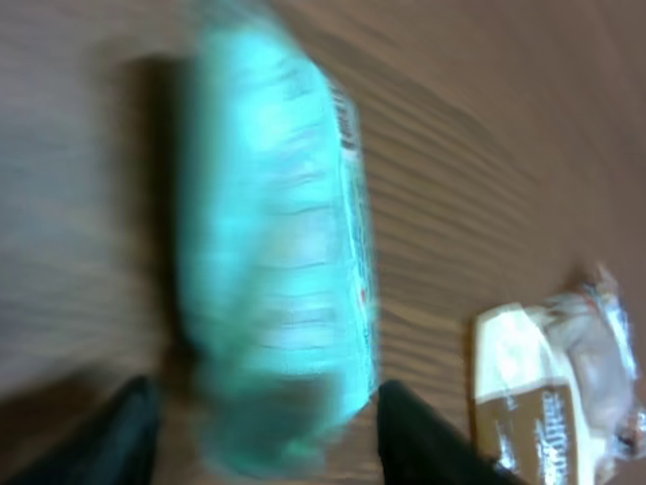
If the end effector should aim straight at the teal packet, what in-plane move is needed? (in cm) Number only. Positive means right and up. (-0.1, 3.2)
